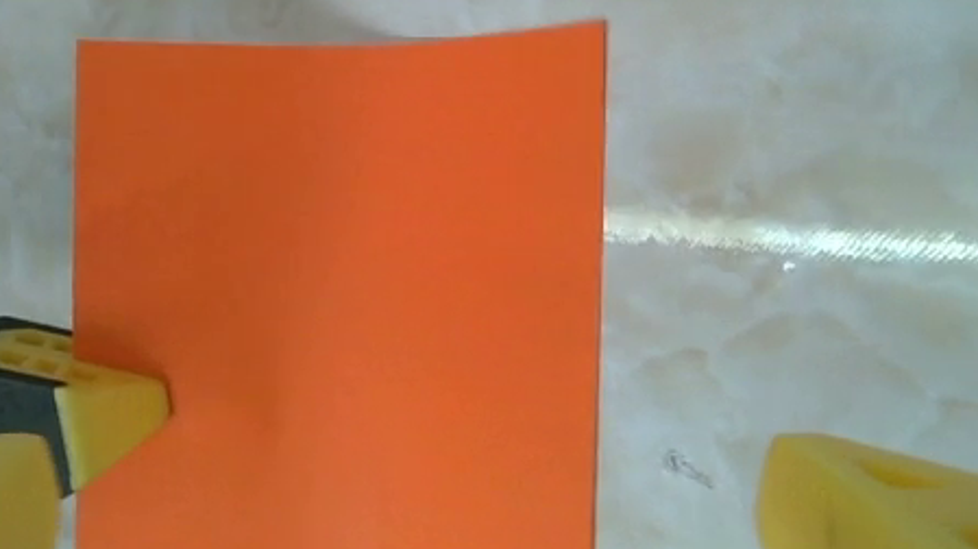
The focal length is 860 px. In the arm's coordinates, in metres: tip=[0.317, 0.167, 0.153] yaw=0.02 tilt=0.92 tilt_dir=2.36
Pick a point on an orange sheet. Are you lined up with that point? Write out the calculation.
Orange sheet: pixel (343, 240)
Where the gripper would land if it went straight down: (822, 369)
Error right in the image ≈ -0.155 m
Error up in the image ≈ 0.035 m
Image right, in the arm's axes = (cos(yaw), sin(yaw)) = (cos(0.02), sin(0.02)) = (1.000, 0.020)
Image up, in the arm's axes = (-sin(yaw), cos(yaw)) = (-0.020, 1.000)
Move = error right × image right + error up × image up = -0.155 × (1.000, 0.020) + 0.035 × (-0.020, 1.000) = (-0.156, 0.032) m
Goal = tip + move = (0.317, 0.167) + (-0.156, 0.032) = (0.161, 0.199) m
Length of the move = √((-0.156)² + 0.032²) = 0.159 m
Lined up (within 0.02 m)? 0.159 ≥ 0.02, so no
